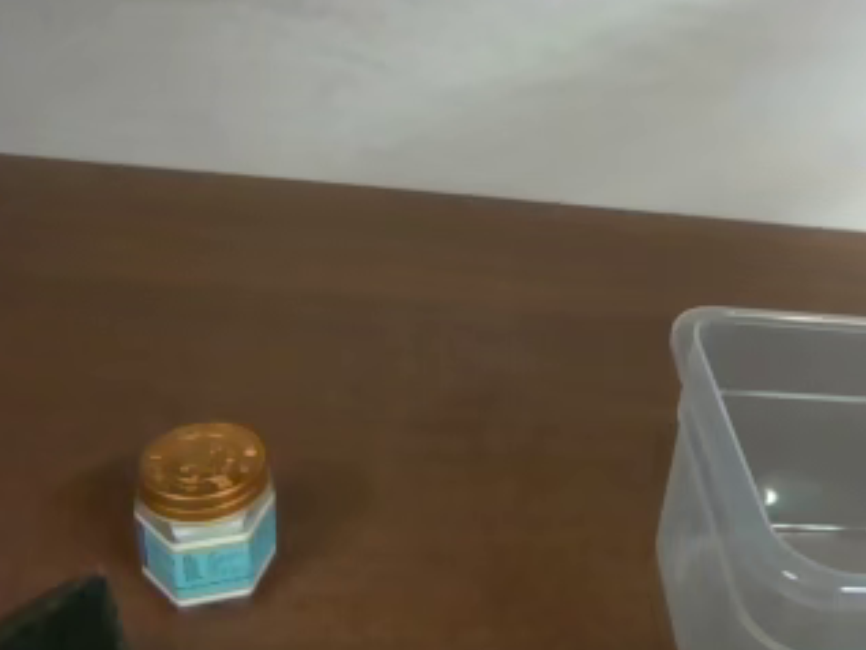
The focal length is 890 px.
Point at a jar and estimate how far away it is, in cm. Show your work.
Position in the image: (206, 492)
Edges: (204, 424), (204, 602)
Apparent size = 602 - 424 = 178 px
Actual size ≈ 5.8 cm
Distance from the camera = focal length · actual size / apparent size = 890 · 5.8 / 178 = 29.0 cm
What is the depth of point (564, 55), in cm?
59.0
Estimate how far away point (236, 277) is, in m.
0.49
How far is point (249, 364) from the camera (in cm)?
42.0
